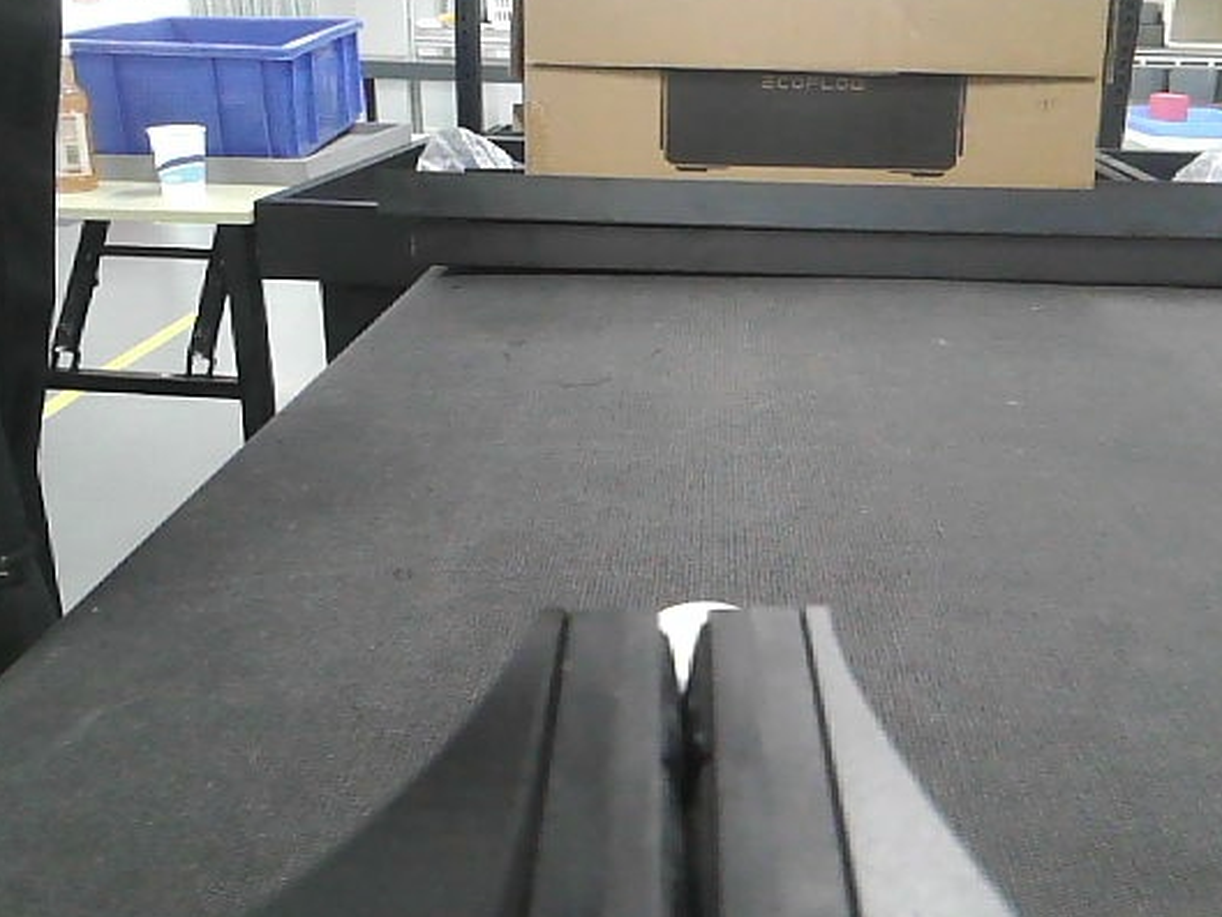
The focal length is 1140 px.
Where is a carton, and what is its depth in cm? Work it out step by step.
Location: (816, 42)
Opposite edges: (516, 35), (1105, 48)
Size in pixels = √((1105 − 516)² + (48 − 35)²) = 589 px
Physical size ≈ 47.1 cm
Depth = focal length × physical size ÷ size in pixels = 1140 × 47.1 ÷ 589 = 91.2 cm
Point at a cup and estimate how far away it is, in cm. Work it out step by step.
Location: (176, 153)
Opposite edges: (176, 125), (176, 197)
Size in pixels = 197 − 125 = 72 px
Physical size ≈ 9.0 cm
Depth = focal length × physical size ÷ size in pixels = 1140 × 9.0 ÷ 72 = 142.5 cm
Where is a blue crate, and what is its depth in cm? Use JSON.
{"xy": [215, 75], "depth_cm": 152.5}
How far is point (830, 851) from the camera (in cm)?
7.6
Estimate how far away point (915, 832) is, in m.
0.078
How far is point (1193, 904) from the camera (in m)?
0.300
